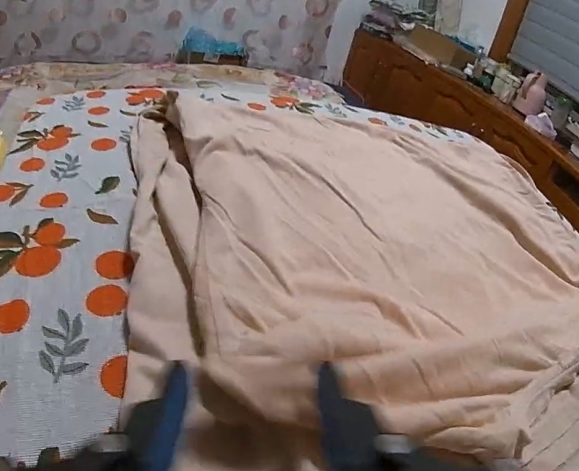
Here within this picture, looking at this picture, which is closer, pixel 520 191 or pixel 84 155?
pixel 84 155

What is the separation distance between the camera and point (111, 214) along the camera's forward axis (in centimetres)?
20.8

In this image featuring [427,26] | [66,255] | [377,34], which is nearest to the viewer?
[66,255]

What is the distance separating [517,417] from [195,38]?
209.5 centimetres

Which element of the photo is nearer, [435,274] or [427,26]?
[435,274]

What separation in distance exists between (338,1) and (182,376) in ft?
7.78

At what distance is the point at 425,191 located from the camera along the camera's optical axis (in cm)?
34.8

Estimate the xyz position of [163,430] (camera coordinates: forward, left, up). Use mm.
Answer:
(80, 30, -46)

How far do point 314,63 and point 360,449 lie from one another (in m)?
2.38

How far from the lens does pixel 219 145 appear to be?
276 millimetres

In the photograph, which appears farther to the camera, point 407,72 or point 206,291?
point 407,72

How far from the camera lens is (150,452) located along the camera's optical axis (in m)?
0.07

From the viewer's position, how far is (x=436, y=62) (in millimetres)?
1719

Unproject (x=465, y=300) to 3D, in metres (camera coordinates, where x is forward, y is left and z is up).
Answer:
(0.240, -0.121, -0.041)

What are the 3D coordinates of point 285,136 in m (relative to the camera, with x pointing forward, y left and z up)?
(0.345, 0.002, 0.091)

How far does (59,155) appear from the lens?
244 millimetres

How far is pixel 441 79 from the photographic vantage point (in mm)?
1658

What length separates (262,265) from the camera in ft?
0.64

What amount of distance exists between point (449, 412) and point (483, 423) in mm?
22

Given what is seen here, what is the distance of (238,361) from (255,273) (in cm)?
5.9

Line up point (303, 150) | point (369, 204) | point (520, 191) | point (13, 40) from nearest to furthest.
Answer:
point (369, 204), point (303, 150), point (520, 191), point (13, 40)

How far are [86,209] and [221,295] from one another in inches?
4.22

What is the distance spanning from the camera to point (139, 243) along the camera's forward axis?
0.19m
